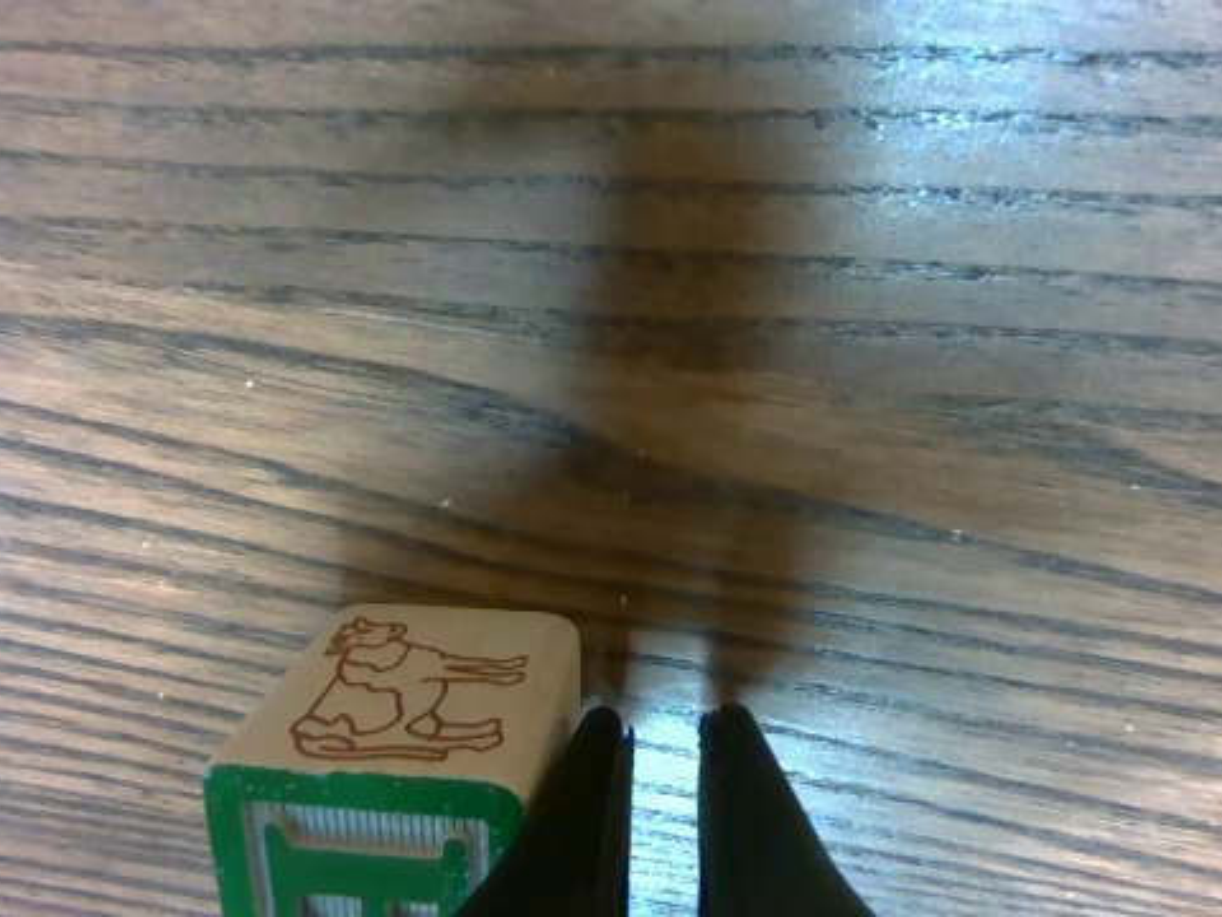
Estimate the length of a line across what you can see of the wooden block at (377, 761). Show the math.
True size: about 3.1 cm
Endpoints: (212, 761), (548, 761)
Size in pixels = 548 - 212 = 336 px
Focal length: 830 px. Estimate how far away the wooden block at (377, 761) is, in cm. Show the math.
Depth = focal length * true size / size in pixels = 830 * 3.1 / 336 = 7.7 cm
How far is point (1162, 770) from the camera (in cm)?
10.0
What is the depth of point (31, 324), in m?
0.093
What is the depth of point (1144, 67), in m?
0.078
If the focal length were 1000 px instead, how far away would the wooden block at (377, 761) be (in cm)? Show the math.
Depth = focal length * true size / size in pixels = 1000 * 3.1 / 336 = 9.2 cm
